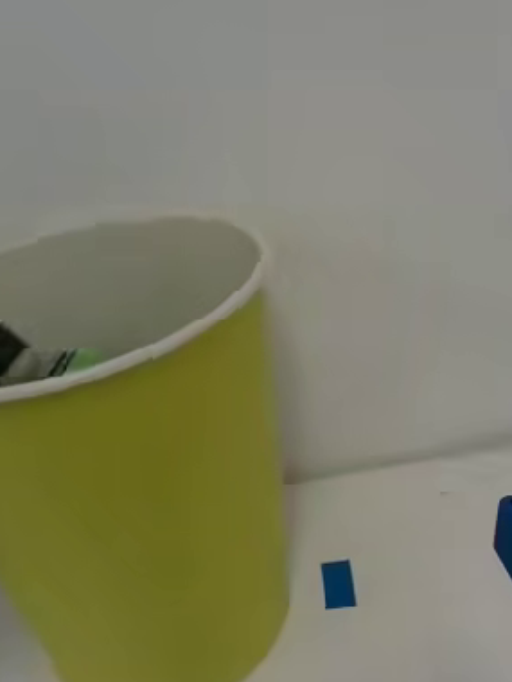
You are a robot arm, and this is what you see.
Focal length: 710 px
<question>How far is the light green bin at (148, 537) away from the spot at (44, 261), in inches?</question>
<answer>~7.8 in</answer>
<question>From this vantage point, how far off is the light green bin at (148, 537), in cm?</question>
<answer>Depth: 32.1 cm.</answer>
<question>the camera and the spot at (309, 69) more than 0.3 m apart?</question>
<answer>yes</answer>
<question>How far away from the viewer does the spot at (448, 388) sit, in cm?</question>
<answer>Approximately 51.9 cm.</answer>
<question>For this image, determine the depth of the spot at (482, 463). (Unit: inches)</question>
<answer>Approximately 20.8 in.</answer>
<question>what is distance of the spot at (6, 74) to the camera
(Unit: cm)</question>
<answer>Somewhere near 38.8 cm.</answer>
